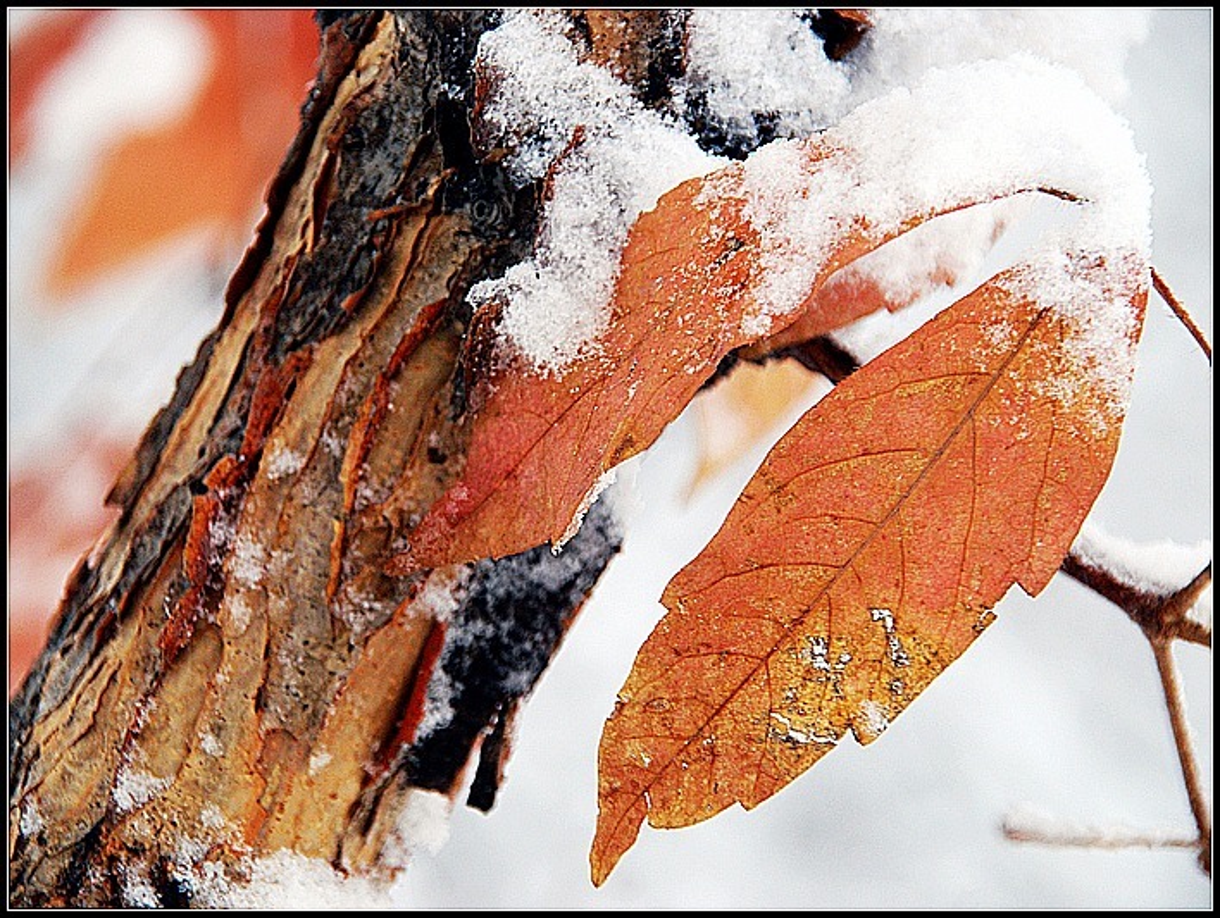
- Can you tell how far the orange leaf at column 871, row 553 is from the camera in cm?
- roughly 16.2 cm
- What's the depth of point column 348, row 86 in this frame in cm?
- roughly 19.8 cm
- distance camera point column 352, row 207
Report lengths in cm.
- roughly 19.2 cm
- What distance is there between the orange leaf at column 871, row 553 and point column 348, row 86 in cm?
- roughly 9.1 cm
- What's the 3D distance point column 352, row 207 to point column 395, row 252 in cm?
- roughly 0.9 cm
